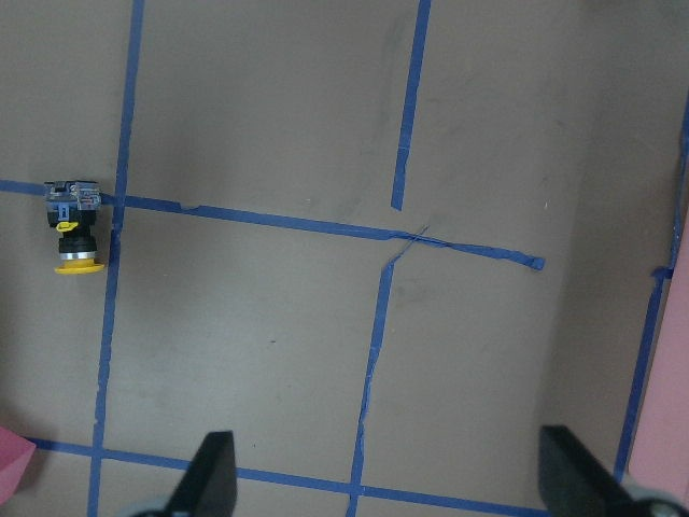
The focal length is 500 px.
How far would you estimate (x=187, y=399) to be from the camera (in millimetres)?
456

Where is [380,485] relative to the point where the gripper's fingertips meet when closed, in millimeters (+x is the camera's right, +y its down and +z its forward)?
(20, 149, 299)

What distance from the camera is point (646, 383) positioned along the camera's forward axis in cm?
44.6

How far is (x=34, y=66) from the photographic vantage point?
0.433m

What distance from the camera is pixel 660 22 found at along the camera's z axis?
0.418 meters

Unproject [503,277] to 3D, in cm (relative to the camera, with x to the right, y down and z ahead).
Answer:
(13.9, 1.5, 44.0)

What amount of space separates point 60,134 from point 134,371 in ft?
0.723

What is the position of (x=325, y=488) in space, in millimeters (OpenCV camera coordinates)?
(-19, 210, 460)

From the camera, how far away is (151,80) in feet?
1.416

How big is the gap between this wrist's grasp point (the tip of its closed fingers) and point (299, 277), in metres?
0.292

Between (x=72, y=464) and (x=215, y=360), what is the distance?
0.560 ft

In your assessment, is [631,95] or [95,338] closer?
[631,95]

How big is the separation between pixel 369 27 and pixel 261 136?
13.0 cm

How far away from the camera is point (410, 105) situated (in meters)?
0.429

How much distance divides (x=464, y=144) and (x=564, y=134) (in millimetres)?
86

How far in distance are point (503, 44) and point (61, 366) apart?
484mm

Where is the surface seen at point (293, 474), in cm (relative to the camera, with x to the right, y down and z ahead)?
(-4.8, 19.7, 46.0)

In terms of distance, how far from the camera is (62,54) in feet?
1.416

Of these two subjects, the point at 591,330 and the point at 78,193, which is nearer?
the point at 78,193

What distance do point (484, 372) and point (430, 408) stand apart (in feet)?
0.195

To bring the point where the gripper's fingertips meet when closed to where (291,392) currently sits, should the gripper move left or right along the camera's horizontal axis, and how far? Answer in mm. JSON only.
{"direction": "left", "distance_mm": 62}

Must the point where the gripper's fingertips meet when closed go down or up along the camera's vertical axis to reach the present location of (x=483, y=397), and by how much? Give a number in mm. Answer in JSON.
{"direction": "down", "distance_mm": 66}

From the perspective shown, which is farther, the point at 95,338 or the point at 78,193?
the point at 95,338

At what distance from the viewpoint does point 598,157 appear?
430 mm

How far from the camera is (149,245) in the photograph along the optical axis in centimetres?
44.5
